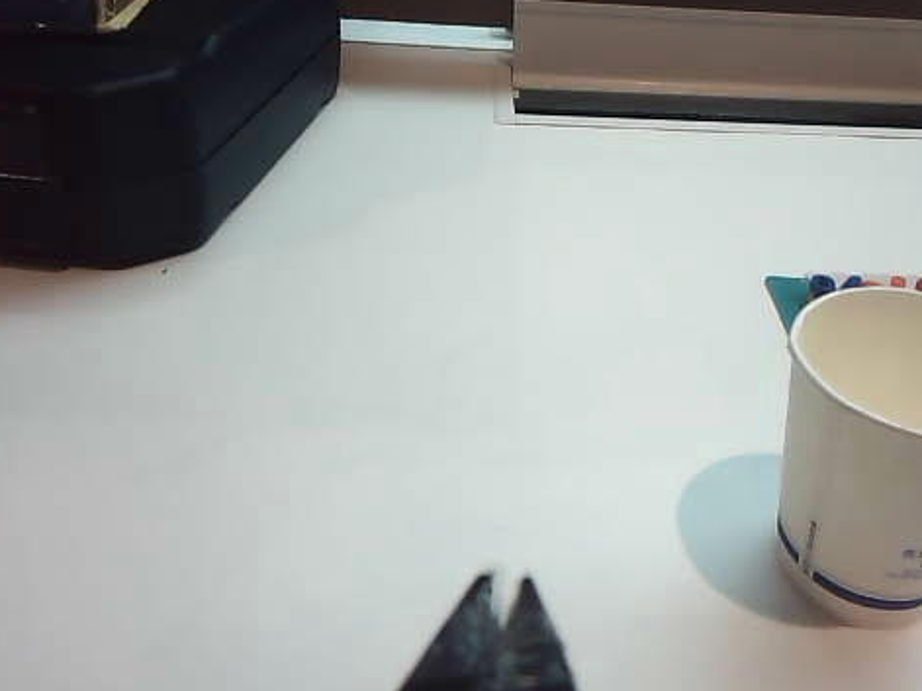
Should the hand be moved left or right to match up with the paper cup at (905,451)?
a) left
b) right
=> b) right
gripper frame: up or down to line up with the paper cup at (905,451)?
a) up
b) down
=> b) down
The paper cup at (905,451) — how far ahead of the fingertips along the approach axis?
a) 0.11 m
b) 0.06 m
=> a) 0.11 m
